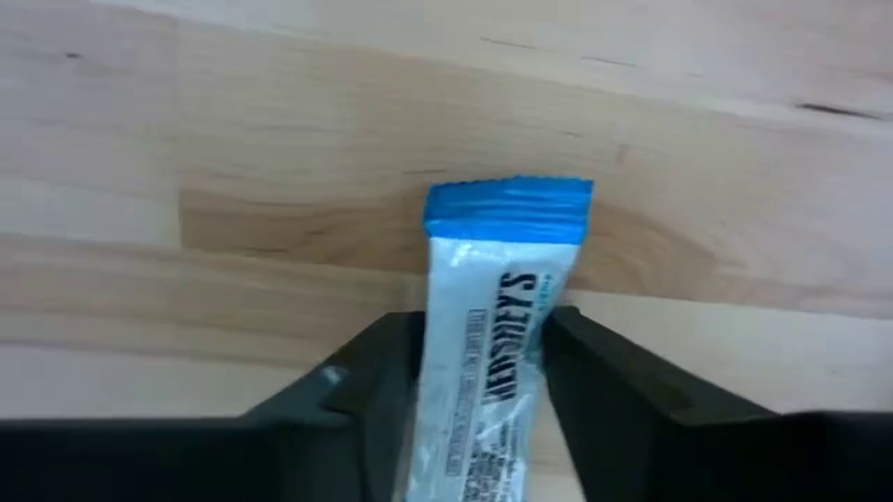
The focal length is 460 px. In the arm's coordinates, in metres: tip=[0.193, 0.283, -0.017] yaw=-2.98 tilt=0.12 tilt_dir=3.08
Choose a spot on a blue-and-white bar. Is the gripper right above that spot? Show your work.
Blue-and-white bar: at (491, 335)
Where the gripper would land: (488, 325)
Gap right in the image ≈ -0.004 m
Gap up in the image ≈ 0.011 m (measured in the arm's xy plane; from this camera angle, the point appears below the landing spot)
Image right, in the arm's axes = (cos(yaw), sin(yaw)) = (cos(-2.98), sin(-2.98)) = (-0.987, -0.161)
Image up, in the arm's axes = (-sin(yaw), cos(yaw)) = (0.161, -0.987)
Move = gap right × image right + gap up × image up = -0.004 × (-0.987, -0.161) + 0.011 × (0.161, -0.987) = (0.006, -0.010) m
New position = tip + move = (0.193, 0.283) + (0.006, -0.010) = (0.199, 0.273) m
Distance to move = √(0.006² + (-0.010)²) = 0.012 m
Lined up (within 0.02 m)? 0.012 < 0.02, so yes
